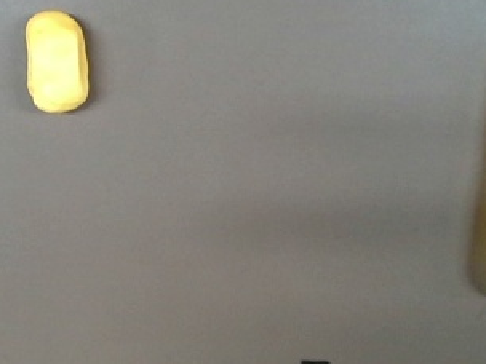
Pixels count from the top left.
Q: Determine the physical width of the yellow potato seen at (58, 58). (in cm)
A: It's about 5.3cm across.
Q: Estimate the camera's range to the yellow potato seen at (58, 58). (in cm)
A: Close to 55.0cm.
